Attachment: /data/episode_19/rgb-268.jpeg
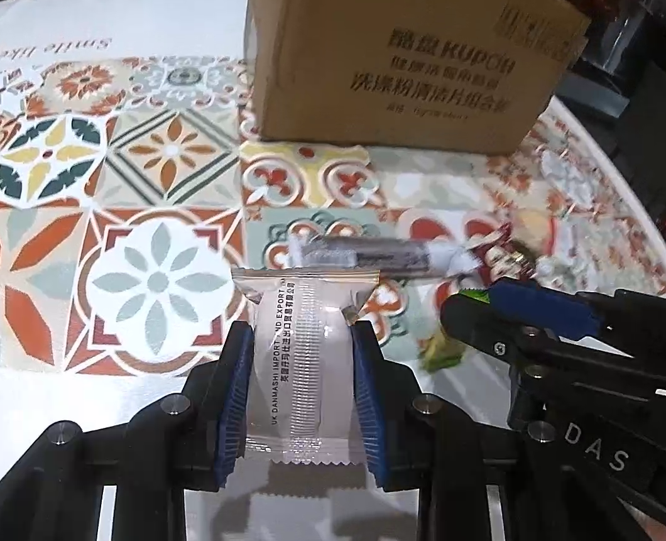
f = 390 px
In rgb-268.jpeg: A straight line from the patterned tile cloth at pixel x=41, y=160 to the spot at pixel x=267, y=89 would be 16.0 centimetres long.
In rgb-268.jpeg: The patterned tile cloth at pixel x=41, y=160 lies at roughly 19.5 centimetres from the camera.
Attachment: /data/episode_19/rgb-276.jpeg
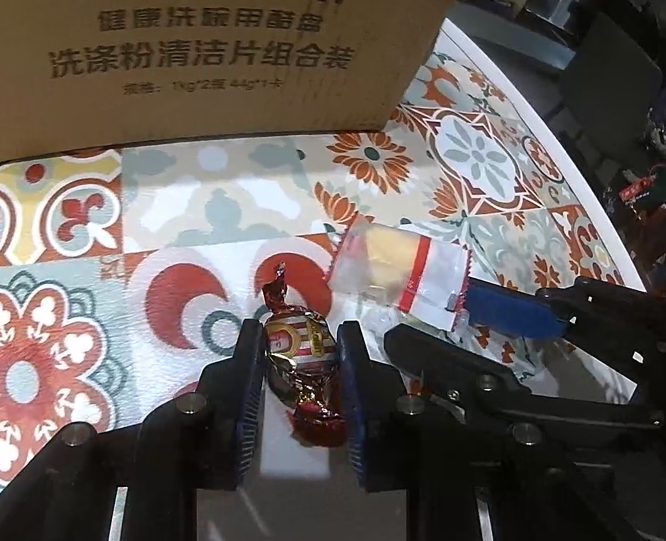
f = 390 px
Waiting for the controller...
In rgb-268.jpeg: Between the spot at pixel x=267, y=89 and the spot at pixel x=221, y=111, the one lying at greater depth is the spot at pixel x=221, y=111.
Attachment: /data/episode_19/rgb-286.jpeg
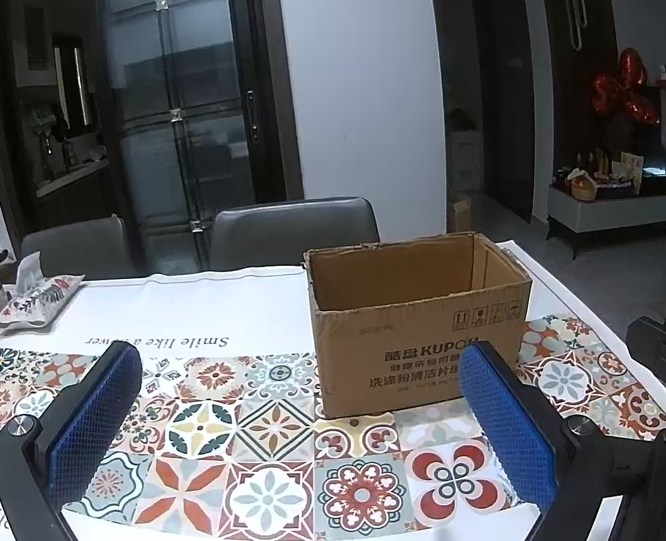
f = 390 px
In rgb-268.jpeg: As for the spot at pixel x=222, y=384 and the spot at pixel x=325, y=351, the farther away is the spot at pixel x=325, y=351.
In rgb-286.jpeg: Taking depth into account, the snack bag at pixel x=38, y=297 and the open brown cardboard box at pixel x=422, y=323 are 71.8 centimetres apart.
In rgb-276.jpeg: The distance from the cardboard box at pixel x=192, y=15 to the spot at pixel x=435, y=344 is 15.2 centimetres.
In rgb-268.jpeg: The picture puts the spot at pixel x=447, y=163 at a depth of 29.0 centimetres.
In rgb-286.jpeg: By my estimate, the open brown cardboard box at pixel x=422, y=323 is 37.0 centimetres from the camera.
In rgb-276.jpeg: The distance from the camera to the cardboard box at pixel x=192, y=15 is 11.4 centimetres.
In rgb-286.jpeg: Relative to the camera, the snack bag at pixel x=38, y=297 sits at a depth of 61.4 centimetres.
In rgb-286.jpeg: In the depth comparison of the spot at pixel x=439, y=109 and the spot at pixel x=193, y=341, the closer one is the spot at pixel x=193, y=341.
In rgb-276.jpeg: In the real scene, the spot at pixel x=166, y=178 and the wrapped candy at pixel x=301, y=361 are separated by 10.9 centimetres, point to point.
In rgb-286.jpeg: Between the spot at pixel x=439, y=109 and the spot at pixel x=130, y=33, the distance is 135.5 centimetres.
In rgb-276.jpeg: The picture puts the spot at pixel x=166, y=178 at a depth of 16.4 centimetres.
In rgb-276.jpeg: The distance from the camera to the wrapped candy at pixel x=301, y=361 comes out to 11.5 centimetres.
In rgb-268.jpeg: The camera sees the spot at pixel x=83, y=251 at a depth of 17.2 centimetres.
